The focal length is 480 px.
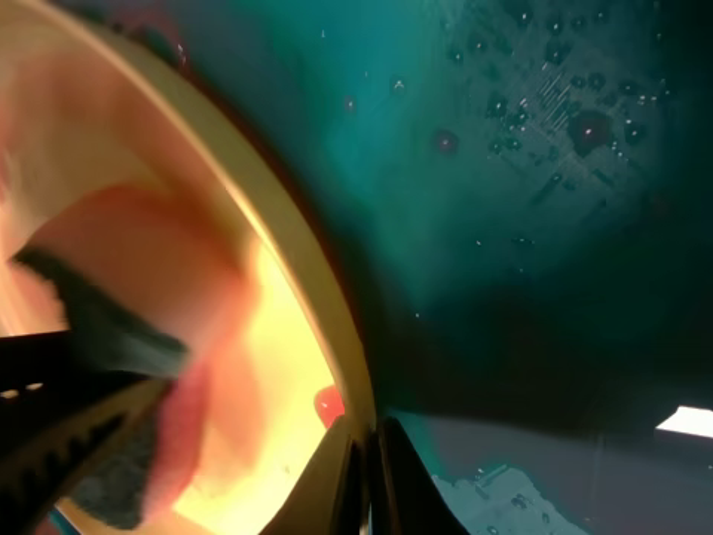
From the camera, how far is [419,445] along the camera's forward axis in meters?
0.107

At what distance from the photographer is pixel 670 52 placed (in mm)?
60

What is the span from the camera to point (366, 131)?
0.085 meters

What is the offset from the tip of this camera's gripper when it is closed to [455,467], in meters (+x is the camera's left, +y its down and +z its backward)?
(-0.020, 0.009, -0.009)

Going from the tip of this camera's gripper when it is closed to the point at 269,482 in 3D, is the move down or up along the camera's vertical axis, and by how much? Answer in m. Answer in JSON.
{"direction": "down", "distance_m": 0.024}

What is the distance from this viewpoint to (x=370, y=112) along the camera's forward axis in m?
0.084

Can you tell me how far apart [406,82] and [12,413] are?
0.090 meters

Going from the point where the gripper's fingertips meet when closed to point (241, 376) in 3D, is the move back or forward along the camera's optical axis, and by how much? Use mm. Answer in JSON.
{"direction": "forward", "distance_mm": 22}

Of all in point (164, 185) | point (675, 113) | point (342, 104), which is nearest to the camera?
point (675, 113)

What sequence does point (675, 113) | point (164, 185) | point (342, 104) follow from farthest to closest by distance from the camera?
point (164, 185) → point (342, 104) → point (675, 113)

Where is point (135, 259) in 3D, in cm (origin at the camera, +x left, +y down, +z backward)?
(4.4, -0.2, -9.6)

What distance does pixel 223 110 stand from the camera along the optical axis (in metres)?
0.095

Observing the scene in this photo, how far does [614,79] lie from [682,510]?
73mm

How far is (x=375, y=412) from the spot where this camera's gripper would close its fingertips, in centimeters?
0.7

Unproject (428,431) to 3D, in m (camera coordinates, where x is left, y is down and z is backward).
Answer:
(-0.016, 0.035, -0.104)

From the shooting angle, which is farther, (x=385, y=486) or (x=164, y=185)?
(x=164, y=185)

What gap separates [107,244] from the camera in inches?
3.82

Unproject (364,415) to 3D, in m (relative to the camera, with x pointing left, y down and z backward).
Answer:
(-0.002, 0.028, -0.091)

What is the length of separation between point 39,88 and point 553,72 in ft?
0.388

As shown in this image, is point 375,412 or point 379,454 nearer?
point 379,454

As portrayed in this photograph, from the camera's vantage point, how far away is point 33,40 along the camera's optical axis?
0.366ft

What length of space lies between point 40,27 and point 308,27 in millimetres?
70

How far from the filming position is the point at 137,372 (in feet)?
0.349

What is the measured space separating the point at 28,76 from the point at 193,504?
0.432ft

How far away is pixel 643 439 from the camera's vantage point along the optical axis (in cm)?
8.0

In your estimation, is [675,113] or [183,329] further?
[183,329]

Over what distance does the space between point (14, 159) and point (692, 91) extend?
0.160m
